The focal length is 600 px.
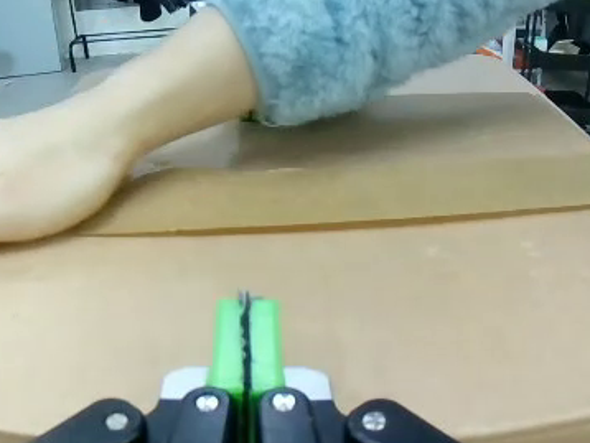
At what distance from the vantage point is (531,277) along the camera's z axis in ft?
0.588

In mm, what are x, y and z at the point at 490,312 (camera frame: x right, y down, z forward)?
(56, 26, 166)

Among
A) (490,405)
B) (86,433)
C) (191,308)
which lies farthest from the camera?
(191,308)

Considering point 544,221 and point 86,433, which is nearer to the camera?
point 86,433

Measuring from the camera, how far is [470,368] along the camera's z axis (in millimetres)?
146

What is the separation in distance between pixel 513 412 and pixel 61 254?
0.554ft

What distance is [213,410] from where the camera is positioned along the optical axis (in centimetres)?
9.9

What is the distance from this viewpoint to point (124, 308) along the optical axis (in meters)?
0.172

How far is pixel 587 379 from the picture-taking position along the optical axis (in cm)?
13.8

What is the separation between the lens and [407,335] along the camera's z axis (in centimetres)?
15.9

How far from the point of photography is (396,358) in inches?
5.95

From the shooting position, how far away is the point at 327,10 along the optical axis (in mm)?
239

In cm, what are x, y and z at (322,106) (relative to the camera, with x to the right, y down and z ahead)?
(1.3, -5.1, 26.3)

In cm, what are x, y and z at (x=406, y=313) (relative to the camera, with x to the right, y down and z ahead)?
(3.2, 2.6, 16.7)

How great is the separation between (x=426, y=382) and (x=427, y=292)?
0.038 m

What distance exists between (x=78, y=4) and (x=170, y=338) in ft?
11.091

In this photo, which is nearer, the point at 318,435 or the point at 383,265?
the point at 318,435

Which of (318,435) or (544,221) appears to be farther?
(544,221)

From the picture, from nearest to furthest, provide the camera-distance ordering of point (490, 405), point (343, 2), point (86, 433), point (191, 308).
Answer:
point (86, 433)
point (490, 405)
point (191, 308)
point (343, 2)

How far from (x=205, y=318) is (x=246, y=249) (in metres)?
0.037

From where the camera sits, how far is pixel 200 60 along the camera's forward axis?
241 mm

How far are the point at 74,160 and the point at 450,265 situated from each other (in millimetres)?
148

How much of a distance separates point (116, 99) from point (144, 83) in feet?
0.045
